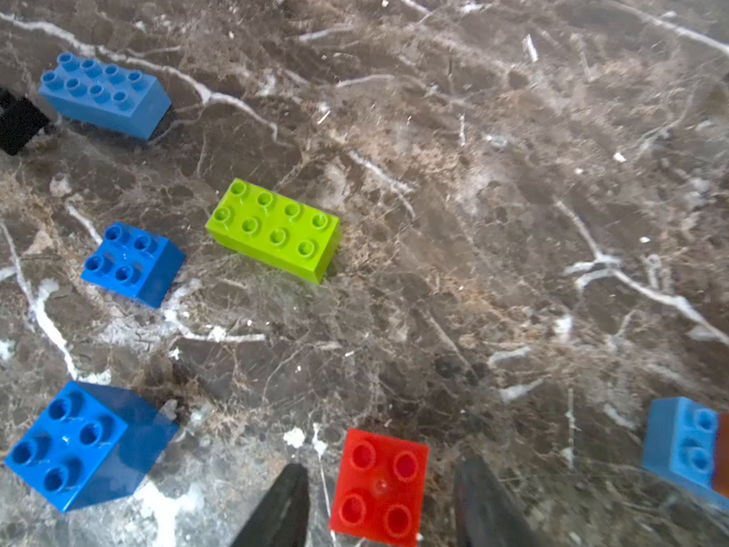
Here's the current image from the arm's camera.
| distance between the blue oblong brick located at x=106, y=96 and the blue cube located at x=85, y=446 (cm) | 19.1 |
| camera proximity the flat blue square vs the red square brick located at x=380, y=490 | red square brick |
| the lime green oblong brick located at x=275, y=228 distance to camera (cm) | 18.6 |
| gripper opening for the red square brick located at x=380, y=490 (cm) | 3.2 |
